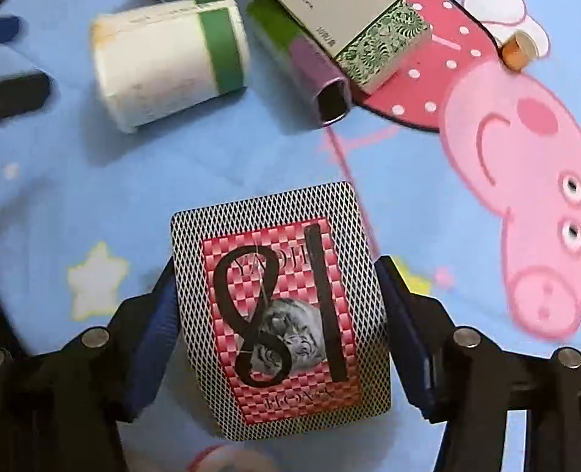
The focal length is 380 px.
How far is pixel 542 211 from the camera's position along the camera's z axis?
159 millimetres

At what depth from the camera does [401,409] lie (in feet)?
0.458

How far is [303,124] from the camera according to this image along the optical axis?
0.183 m

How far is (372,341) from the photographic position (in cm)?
10.4

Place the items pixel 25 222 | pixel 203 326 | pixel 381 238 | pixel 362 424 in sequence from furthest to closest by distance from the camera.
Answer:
pixel 25 222
pixel 381 238
pixel 362 424
pixel 203 326

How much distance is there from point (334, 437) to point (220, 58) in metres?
0.177

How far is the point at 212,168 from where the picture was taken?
0.594 ft

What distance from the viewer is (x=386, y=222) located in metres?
0.163

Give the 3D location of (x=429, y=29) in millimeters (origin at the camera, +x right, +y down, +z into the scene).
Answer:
(67, -95, 150)

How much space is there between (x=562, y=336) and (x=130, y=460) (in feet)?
0.679

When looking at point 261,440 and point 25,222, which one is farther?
point 25,222

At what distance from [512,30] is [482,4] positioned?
1.16 inches

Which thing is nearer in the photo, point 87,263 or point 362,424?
point 362,424

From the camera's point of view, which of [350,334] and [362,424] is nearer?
[350,334]

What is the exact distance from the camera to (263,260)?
10.4 cm

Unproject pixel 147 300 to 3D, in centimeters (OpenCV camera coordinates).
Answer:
(-3.7, 1.8, 9.3)

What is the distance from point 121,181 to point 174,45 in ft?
0.254

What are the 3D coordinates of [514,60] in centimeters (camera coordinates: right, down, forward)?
(13.8, -9.9, 17.9)

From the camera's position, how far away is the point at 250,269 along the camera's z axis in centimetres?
10.3

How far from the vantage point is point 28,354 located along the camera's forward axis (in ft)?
0.516

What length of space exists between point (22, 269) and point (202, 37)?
0.160 m

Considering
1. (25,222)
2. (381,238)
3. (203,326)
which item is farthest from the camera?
(25,222)

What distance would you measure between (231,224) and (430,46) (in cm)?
16.8
